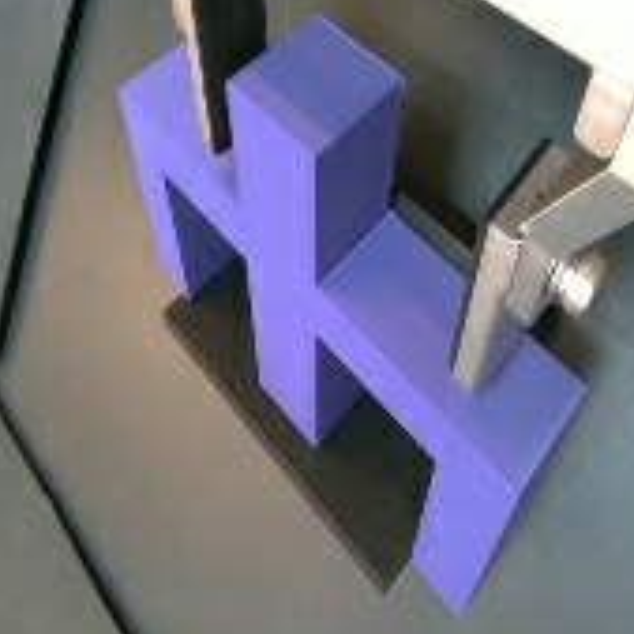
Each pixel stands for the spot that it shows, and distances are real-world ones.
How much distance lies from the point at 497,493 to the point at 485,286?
40mm

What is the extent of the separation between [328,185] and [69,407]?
0.26m

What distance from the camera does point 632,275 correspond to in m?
0.18

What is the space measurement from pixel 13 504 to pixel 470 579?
28.9cm

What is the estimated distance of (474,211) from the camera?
204mm

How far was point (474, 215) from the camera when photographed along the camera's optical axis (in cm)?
20.4

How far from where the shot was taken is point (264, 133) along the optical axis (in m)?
0.14

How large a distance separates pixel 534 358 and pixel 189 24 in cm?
10.5

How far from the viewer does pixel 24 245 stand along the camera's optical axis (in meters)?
0.36

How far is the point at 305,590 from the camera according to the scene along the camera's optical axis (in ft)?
0.82

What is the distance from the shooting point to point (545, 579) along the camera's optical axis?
0.637ft

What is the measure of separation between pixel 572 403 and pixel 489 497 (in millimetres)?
26

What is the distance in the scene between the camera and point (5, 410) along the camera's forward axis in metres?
0.38

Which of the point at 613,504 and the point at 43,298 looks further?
the point at 43,298

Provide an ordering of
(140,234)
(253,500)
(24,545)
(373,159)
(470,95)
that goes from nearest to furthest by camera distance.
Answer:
1. (373,159)
2. (470,95)
3. (253,500)
4. (140,234)
5. (24,545)

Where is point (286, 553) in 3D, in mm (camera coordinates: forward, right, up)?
(254, -13, -78)

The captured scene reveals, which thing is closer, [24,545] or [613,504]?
[613,504]

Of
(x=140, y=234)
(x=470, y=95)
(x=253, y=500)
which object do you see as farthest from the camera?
(x=140, y=234)

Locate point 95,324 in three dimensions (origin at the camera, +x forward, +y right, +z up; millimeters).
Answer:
(321, -122, -3)

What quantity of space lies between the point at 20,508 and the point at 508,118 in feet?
1.02

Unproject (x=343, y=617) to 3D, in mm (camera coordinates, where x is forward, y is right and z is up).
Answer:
(239, 11, -93)

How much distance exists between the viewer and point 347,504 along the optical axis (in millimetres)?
197
